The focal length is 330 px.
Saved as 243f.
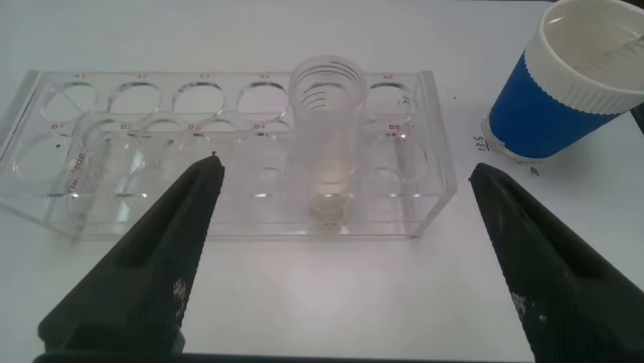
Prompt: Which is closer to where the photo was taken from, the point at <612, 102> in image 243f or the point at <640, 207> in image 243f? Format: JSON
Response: {"result": "point at <612, 102> in image 243f"}

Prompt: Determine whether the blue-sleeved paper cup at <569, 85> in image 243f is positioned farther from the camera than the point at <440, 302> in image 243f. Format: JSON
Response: {"result": false}

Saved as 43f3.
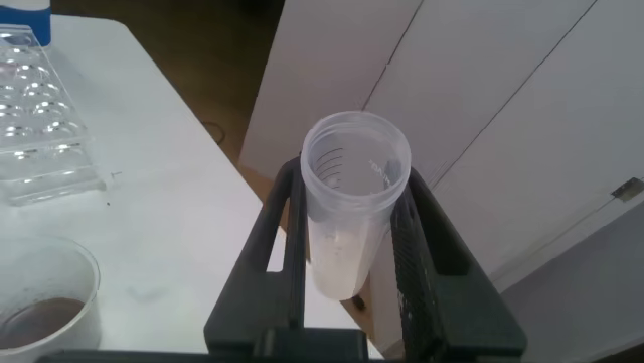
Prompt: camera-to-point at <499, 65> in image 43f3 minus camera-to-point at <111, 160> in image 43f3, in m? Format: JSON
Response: {"result_m": 0.466}

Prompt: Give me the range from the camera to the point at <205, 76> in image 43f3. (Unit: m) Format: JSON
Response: {"result_m": 2.080}

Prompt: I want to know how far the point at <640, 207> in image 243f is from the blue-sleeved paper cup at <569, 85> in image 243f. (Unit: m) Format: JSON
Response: {"result_m": 0.137}

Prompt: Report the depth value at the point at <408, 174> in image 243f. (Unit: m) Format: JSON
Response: {"result_m": 0.171}

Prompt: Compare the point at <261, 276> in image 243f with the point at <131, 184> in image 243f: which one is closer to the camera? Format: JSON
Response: {"result": "point at <131, 184> in image 243f"}

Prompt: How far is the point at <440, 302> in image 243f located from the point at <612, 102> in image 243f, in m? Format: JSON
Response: {"result_m": 0.148}

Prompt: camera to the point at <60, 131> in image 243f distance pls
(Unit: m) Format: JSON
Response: {"result_m": 0.175}

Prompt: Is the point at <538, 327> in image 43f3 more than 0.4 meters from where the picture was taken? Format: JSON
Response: {"result": true}

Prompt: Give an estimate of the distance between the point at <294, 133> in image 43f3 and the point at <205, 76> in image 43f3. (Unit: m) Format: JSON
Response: {"result_m": 1.047}

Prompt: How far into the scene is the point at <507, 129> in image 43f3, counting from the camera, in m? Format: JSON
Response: {"result_m": 0.873}

